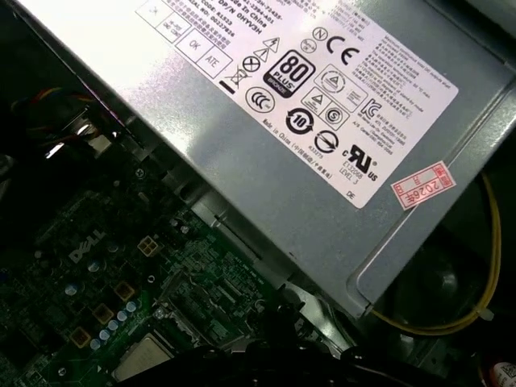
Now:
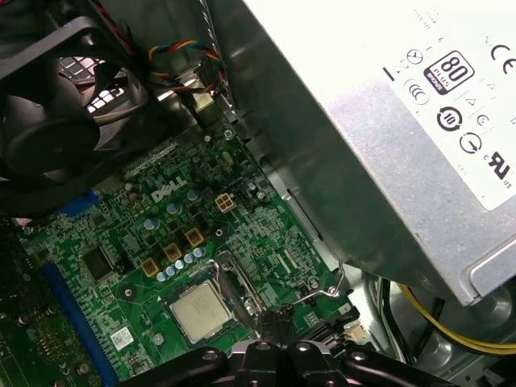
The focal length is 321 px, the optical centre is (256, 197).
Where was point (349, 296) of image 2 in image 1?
[301, 310]
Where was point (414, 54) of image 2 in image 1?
[250, 61]
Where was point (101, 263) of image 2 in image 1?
[24, 346]
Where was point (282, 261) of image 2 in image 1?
[224, 292]
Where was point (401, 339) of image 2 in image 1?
[360, 338]
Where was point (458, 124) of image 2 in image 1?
[310, 125]
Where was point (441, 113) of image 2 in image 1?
[290, 116]
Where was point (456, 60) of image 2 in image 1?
[294, 59]
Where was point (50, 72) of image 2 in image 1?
out of view
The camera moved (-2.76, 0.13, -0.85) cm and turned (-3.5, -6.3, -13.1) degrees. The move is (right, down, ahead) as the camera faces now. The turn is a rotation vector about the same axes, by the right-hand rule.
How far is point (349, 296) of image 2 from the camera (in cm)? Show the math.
Same point in image 1: (301, 310)
Lens distortion: small
Without the rotation = (301, 310) rotated by (3.5, 6.3, 13.1) degrees = (311, 301)
Parallax in x = 311 − 349 = -38 px
Pixels from centre = 311 − 256 = 55 px
Depth = (focal length × move right − pixels from centre × move ahead) ÷ parallax = (321 × (-2.76) − 55 × (-0.85)) ÷ (-38) = (-885.96 − (-46.75)) ÷ (-38) = -839.21 ÷ (-38) = 22.1 cm
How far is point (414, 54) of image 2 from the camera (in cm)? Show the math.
Same point in image 1: (250, 61)
Lens distortion: small
Without the rotation = (250, 61) rotated by (3.5, 6.3, 13.1) degrees = (320, 42)
Parallax in x = 320 − 414 = -94 px
Pixels from centre = 320 − 256 = 64 px
Depth = (focal length × move right − pixels from centre × move ahead) ÷ parallax = (321 × (-2.76) − 64 × (-0.85)) ÷ (-94) = (-885.96 − (-54.4)) ÷ (-94) = -831.56 ÷ (-94) = 8.8 cm
